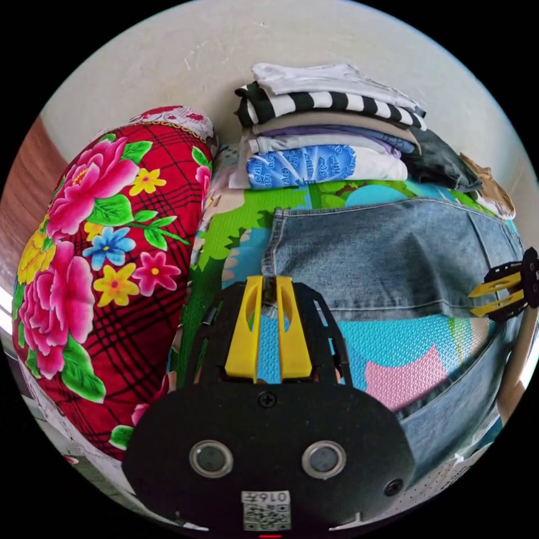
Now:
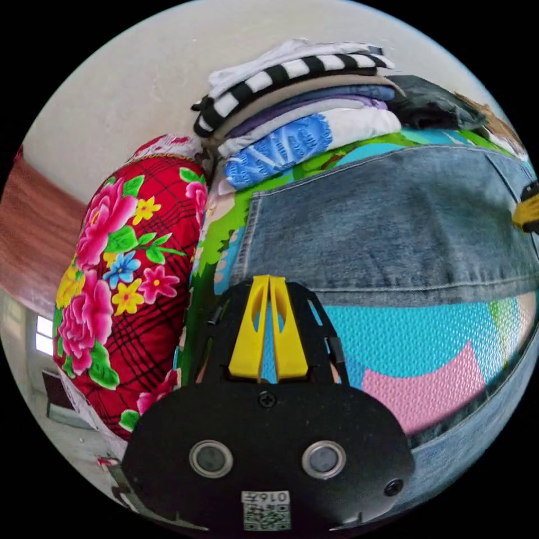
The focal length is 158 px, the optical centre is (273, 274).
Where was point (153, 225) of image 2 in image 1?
[155, 202]
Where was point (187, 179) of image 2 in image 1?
[198, 161]
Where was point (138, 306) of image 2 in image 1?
[130, 297]
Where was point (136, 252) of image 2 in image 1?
[130, 229]
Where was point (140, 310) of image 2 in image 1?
[133, 303]
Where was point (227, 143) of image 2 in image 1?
[260, 140]
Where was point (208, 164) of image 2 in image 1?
[214, 151]
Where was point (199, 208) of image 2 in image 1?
[204, 195]
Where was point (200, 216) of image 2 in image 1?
[203, 204]
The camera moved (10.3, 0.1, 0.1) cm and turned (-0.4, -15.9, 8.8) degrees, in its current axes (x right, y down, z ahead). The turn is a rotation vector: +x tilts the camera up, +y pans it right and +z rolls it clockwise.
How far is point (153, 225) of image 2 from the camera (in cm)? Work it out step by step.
In image 1: (155, 202)
Lens distortion: too large to triangulate
Depth by eye ~ 29.7 cm
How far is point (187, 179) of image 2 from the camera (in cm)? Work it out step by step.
In image 1: (198, 161)
Lens distortion: too large to triangulate
Depth by eye ~ 36.6 cm
